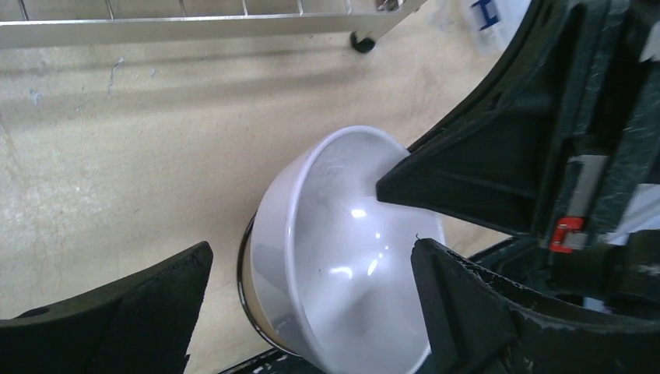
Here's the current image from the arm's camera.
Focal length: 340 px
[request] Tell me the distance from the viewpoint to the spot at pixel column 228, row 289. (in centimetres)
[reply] 26.1
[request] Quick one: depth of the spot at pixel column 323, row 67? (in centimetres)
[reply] 28.8
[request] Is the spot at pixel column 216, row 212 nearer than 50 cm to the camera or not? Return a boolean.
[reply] True
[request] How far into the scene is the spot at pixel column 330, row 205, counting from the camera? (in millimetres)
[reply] 181
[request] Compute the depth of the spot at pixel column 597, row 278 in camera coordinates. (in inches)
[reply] 13.2
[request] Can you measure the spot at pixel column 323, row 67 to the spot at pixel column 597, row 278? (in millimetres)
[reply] 342
